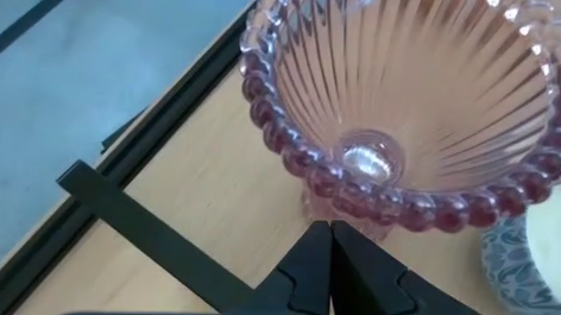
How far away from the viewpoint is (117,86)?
1.270 meters

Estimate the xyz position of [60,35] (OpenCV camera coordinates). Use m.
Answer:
(-0.763, -0.424, 1.360)

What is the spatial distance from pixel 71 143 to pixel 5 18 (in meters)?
0.589

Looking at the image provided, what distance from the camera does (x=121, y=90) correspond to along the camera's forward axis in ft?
4.138

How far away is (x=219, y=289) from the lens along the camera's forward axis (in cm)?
11.5

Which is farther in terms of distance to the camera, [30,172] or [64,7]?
[64,7]

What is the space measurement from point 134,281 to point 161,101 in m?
0.148

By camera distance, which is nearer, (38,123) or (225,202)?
(225,202)

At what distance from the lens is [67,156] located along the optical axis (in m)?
1.174

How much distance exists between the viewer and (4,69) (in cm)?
130.5

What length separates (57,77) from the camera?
1.287 metres

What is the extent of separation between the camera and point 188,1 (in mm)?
1425

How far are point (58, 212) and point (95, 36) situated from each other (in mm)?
1253

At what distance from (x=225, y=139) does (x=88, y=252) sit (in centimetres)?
19.1

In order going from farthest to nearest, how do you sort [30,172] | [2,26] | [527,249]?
1. [2,26]
2. [30,172]
3. [527,249]

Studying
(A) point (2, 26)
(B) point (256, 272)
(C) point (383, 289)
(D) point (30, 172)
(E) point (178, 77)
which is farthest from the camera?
(A) point (2, 26)

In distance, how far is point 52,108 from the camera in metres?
1.240

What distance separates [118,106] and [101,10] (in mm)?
422

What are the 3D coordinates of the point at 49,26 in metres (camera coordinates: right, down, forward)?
(-0.811, -0.459, 1.379)

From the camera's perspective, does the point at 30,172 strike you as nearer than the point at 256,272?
No

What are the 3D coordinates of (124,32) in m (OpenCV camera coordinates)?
(-0.543, -0.434, 1.363)

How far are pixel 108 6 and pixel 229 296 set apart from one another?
1548 millimetres

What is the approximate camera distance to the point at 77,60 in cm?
131.5
